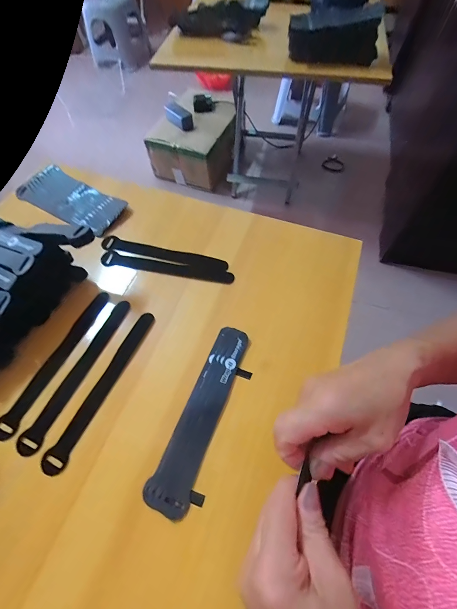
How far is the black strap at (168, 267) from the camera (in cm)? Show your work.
Edge pixels: (100, 257), (234, 277)
True size ≈ 19.7 cm
Apparent size = sqrt((234 - 100)^2 + (277 - 257)^2) = 135 px
Focal length ≈ 280 px
Depth = focal length * true size / apparent size = 280 * 19.7 / 135 = 40.9 cm
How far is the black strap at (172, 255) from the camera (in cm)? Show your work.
Edge pixels: (102, 241), (228, 265)
True size ≈ 19.2 cm
Apparent size = sqrt((228 - 102)^2 + (265 - 241)^2) = 128 px
Depth = focal length * true size / apparent size = 280 * 19.2 / 128 = 42.0 cm
